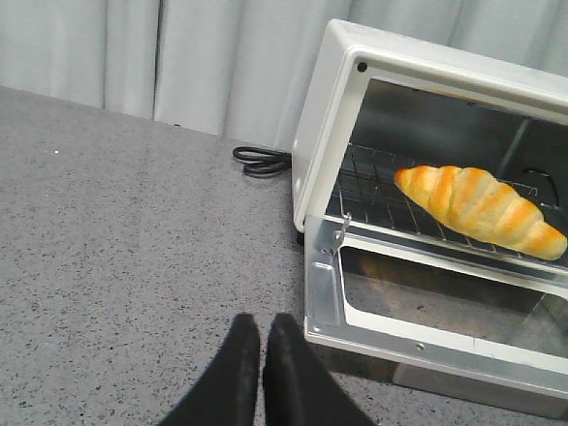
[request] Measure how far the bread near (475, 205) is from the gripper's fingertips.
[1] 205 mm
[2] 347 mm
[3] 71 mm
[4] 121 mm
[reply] 2
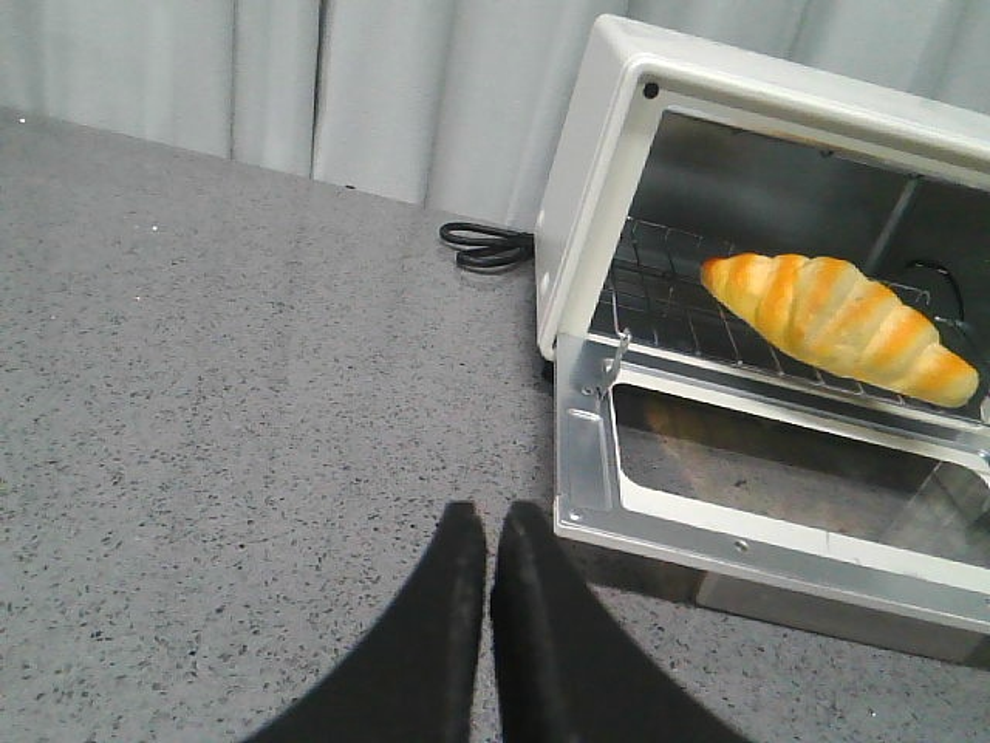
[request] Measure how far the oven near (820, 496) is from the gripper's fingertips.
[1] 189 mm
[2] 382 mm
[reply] 2
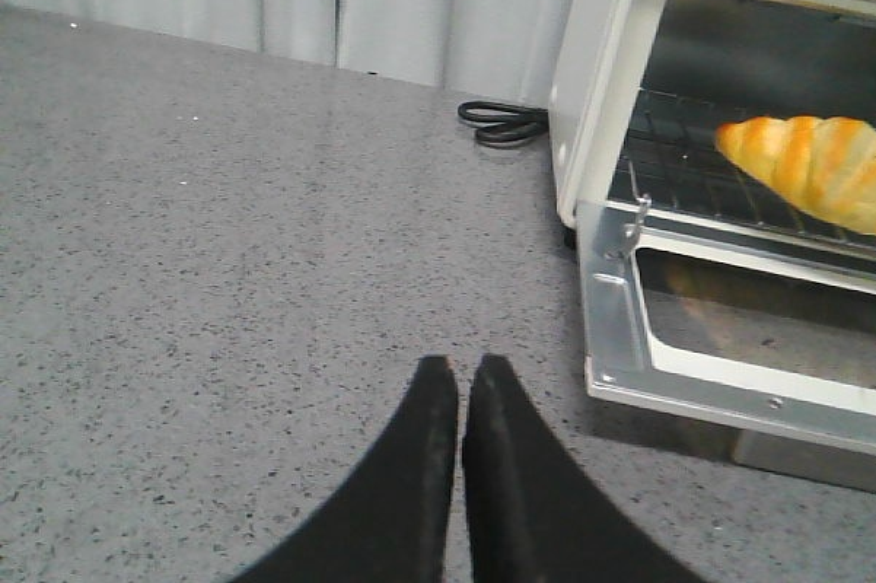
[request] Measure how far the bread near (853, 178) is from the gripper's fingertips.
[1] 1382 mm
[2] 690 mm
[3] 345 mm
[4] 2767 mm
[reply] 3
